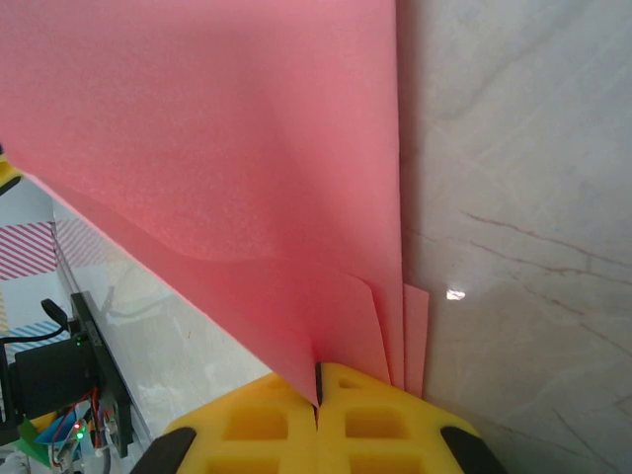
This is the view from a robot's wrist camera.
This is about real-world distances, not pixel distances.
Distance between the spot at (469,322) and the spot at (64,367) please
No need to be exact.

39 cm

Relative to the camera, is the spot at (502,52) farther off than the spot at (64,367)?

No

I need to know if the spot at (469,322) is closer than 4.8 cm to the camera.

No

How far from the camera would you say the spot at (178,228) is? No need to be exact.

7 cm

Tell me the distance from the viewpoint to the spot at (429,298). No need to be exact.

7 cm

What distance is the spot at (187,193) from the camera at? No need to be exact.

7 cm

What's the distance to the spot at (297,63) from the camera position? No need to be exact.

7 cm

